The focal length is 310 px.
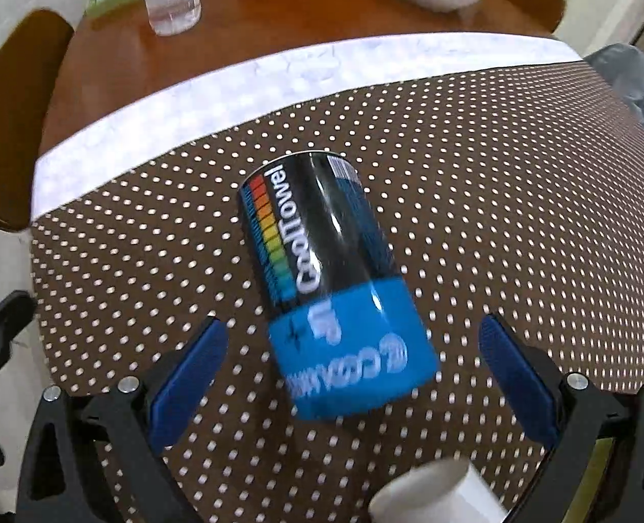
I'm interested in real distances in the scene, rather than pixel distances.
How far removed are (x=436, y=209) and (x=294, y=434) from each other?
0.16m

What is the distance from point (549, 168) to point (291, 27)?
0.30 meters

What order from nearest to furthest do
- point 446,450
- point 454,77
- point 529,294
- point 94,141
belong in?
1. point 446,450
2. point 529,294
3. point 94,141
4. point 454,77

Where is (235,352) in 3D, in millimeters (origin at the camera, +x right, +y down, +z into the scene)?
(-46, 48, 157)

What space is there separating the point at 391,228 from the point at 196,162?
13.8 centimetres

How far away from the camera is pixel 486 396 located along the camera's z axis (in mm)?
154

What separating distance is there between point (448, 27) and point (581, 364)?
40.5 centimetres

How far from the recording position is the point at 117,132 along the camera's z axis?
0.666 ft

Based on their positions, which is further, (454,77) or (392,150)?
(454,77)

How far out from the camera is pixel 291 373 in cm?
11.1

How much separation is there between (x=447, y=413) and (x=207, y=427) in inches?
5.04

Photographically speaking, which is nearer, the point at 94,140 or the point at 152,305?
the point at 152,305

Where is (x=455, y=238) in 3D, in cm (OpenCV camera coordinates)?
(8.5, -1.4, 18.8)

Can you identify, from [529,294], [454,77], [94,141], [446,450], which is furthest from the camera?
[454,77]

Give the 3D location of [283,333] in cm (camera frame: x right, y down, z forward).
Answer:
(-1.4, 2.6, 11.3)

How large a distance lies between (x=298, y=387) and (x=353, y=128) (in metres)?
0.18

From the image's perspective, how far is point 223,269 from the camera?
0.565 ft

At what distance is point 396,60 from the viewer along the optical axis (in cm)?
25.1

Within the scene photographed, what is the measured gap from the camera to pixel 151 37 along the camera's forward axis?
26.1 cm

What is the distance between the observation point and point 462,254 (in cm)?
18.5

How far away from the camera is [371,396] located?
98 millimetres

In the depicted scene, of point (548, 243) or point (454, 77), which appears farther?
point (454, 77)

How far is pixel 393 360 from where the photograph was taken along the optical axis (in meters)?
0.10
